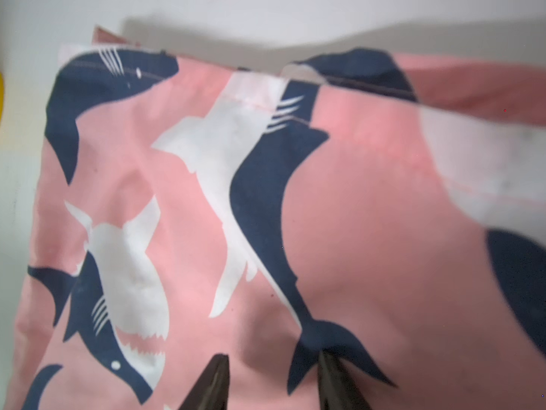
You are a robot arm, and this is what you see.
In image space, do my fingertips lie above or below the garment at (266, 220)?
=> below
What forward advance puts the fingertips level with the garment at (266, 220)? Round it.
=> about 1 in
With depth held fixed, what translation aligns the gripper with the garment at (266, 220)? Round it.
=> 0 in to the left; 2 in up
